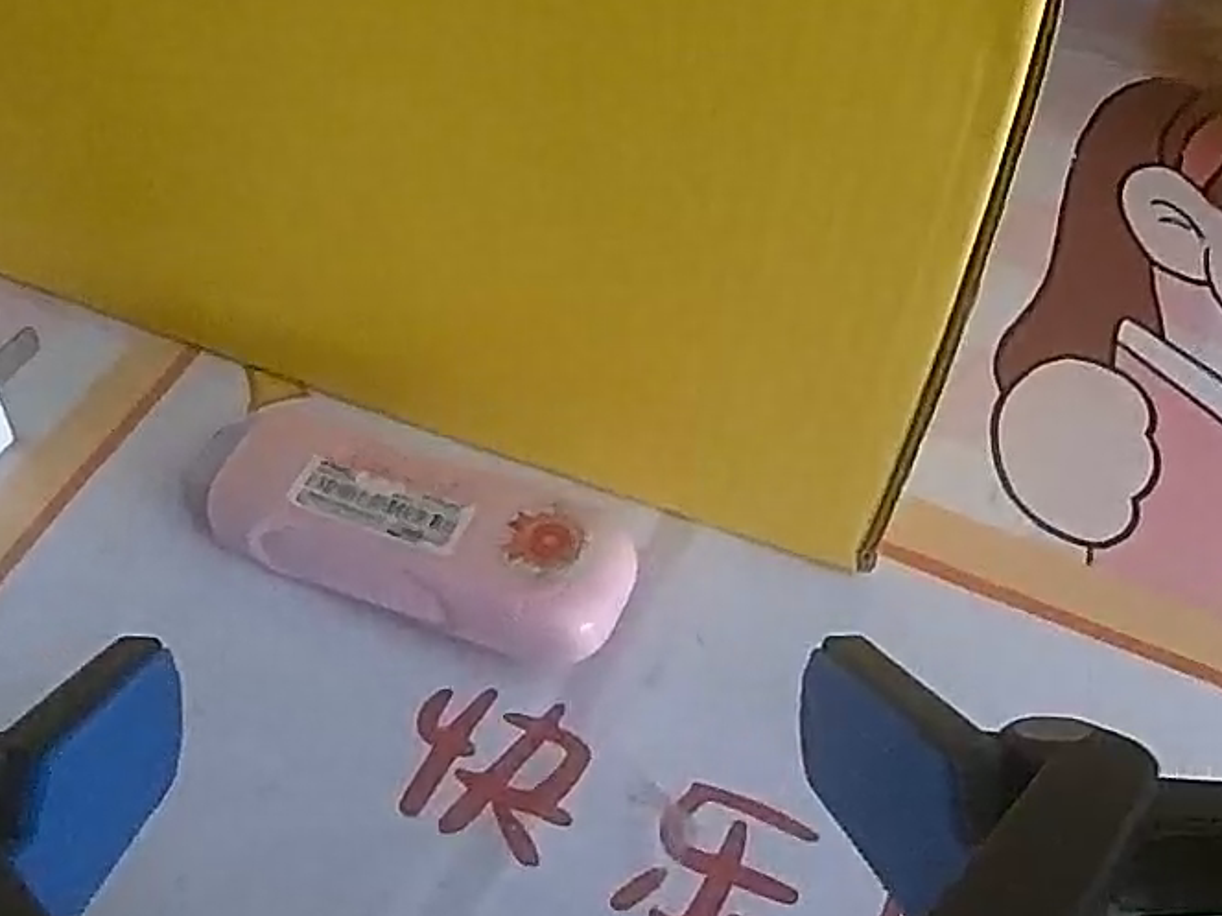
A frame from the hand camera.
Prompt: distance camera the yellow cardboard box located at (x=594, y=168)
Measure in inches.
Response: 7.2 inches

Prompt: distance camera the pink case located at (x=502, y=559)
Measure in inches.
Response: 8.0 inches

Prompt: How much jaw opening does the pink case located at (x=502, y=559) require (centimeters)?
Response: 2.5 centimeters

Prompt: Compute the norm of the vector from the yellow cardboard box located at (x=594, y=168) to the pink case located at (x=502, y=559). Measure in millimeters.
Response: 60 millimeters

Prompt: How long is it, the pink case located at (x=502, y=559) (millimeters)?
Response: 69 millimeters

